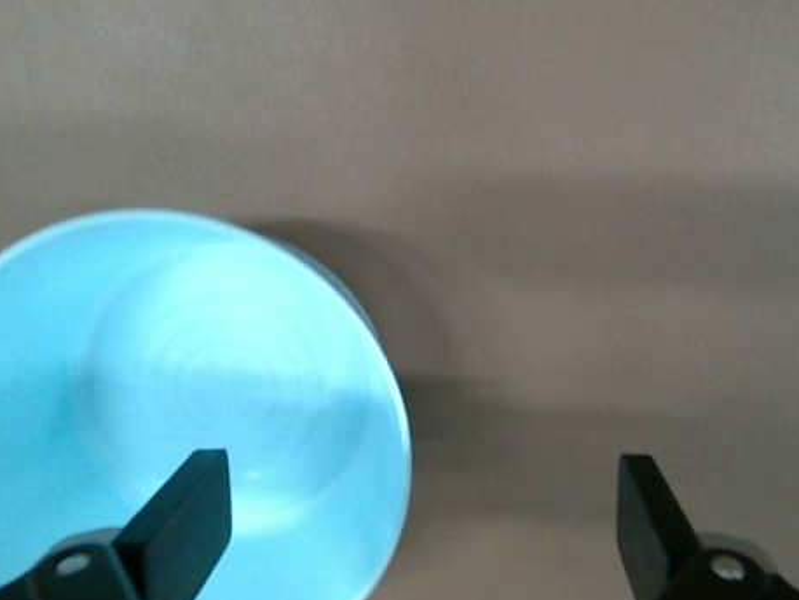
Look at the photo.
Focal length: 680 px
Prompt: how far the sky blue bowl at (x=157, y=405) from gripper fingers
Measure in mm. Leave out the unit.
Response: 92

